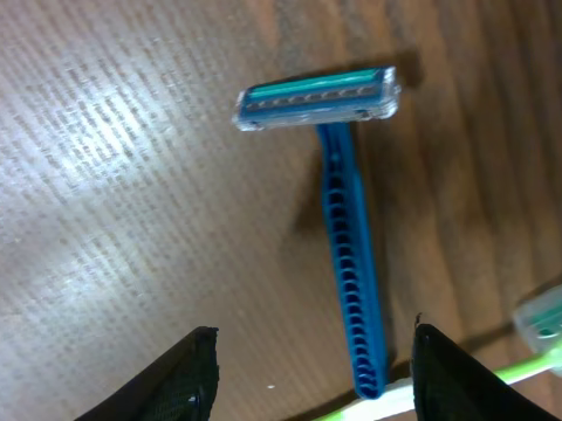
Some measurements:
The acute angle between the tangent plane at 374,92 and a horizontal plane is 45 degrees.
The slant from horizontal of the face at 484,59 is 0 degrees.
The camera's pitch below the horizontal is 68 degrees.
